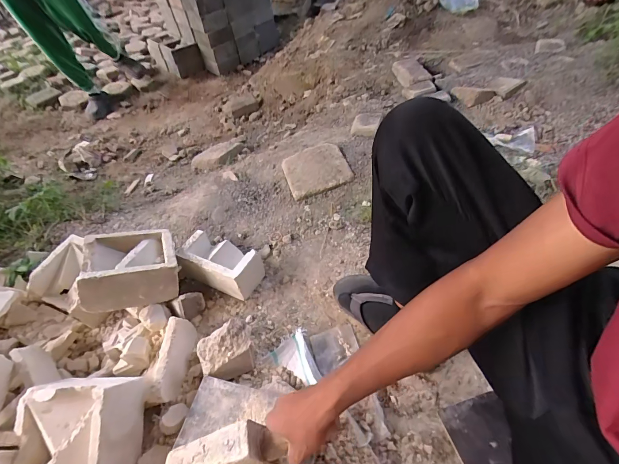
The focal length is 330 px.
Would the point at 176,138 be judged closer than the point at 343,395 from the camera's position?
No

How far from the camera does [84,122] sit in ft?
6.70

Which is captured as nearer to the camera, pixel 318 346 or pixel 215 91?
pixel 318 346

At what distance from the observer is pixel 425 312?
374 millimetres

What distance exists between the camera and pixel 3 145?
6.159ft

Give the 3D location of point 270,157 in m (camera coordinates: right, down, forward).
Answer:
(-0.150, -0.285, 1.246)

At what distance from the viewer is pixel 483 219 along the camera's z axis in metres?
0.42

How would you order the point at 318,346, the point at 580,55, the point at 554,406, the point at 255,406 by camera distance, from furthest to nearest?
1. the point at 580,55
2. the point at 318,346
3. the point at 255,406
4. the point at 554,406

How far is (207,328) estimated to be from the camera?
31.85 inches

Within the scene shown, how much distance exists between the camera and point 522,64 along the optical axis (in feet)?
4.53

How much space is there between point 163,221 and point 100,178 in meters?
0.90

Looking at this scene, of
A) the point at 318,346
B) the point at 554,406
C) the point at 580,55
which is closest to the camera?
the point at 554,406

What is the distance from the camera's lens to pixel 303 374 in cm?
67.4

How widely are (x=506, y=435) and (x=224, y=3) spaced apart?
2.45 m

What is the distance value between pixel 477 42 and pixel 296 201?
4.634ft

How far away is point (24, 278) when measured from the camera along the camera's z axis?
37.25 inches

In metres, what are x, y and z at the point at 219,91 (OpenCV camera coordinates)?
(-0.607, -0.942, 2.185)

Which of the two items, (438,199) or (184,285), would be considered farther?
(184,285)

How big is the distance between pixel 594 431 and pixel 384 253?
32.2 centimetres

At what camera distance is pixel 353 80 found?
157.9cm

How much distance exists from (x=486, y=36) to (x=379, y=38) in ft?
1.77

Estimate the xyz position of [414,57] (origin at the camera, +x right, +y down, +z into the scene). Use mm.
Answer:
(520, -870, 1619)

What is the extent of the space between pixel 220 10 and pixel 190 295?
80.99 inches
